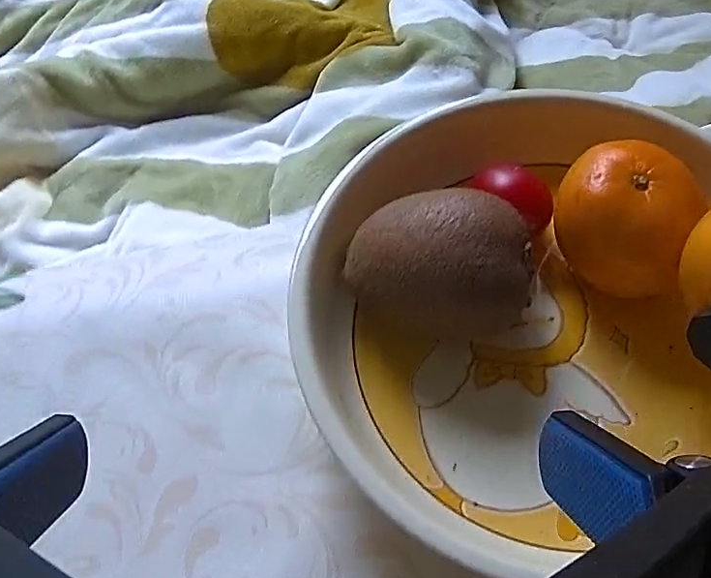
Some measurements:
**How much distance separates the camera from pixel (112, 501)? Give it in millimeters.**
227 mm

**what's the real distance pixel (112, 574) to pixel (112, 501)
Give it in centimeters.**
2.6 cm

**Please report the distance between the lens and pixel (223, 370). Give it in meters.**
0.255 m

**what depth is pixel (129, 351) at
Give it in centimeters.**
26.1 cm

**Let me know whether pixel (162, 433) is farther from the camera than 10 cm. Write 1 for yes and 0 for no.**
1

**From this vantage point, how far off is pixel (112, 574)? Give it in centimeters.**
21.1 cm

